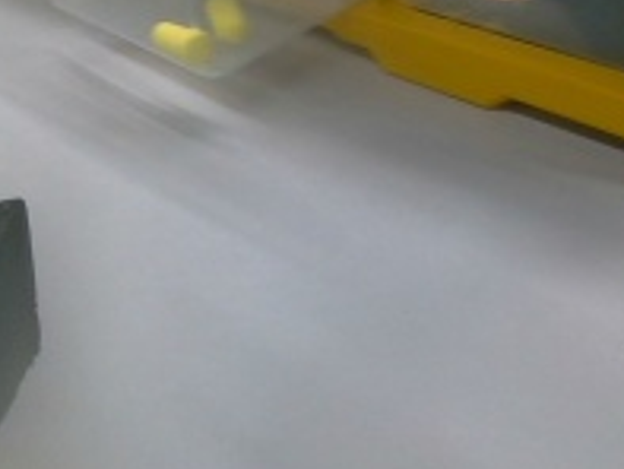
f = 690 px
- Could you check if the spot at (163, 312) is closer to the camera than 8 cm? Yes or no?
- No
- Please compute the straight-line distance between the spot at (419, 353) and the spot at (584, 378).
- 4.0 cm
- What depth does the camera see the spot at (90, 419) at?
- 16.8 cm
